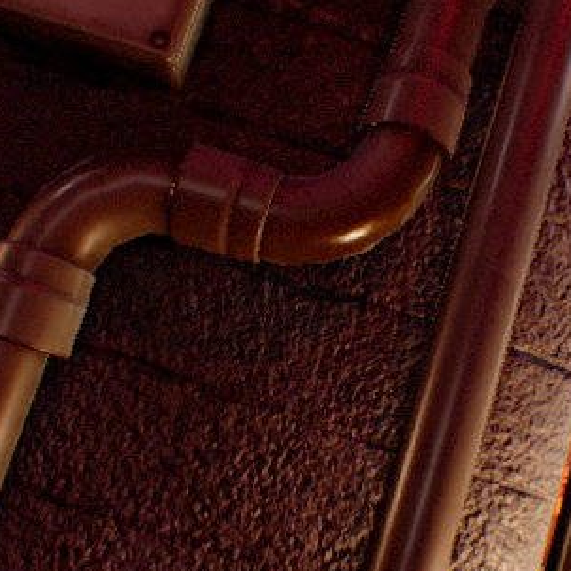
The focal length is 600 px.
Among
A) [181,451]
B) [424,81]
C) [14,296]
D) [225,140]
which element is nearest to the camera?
[14,296]

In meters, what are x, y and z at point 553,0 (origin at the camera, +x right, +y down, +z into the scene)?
(0.69, -0.72, 1.64)

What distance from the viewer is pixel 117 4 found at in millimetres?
1817

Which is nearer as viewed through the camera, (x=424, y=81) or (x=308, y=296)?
(x=424, y=81)

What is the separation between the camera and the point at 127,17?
1.81 metres

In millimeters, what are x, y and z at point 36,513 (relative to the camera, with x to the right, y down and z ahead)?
(-699, 647, 1633)

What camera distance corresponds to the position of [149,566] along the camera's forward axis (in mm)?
1596

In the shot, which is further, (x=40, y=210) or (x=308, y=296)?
(x=308, y=296)

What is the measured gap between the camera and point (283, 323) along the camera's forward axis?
1768 millimetres

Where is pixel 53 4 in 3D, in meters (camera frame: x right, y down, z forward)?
(-0.65, -0.77, 1.82)

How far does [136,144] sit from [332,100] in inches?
24.2

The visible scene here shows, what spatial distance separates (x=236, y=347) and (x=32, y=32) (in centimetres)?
110

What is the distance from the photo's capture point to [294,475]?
1.66m

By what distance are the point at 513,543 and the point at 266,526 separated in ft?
2.36

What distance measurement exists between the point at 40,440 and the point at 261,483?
0.64 meters

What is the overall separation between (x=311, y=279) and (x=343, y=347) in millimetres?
223

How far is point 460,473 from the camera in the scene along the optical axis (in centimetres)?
135

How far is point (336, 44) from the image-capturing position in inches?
78.3

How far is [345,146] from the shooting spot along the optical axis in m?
1.91

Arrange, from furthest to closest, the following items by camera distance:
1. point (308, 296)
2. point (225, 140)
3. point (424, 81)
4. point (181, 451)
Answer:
point (225, 140), point (308, 296), point (181, 451), point (424, 81)

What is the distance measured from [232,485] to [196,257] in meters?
0.68

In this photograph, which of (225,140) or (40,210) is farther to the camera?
(225,140)

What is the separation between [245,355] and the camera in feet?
5.72
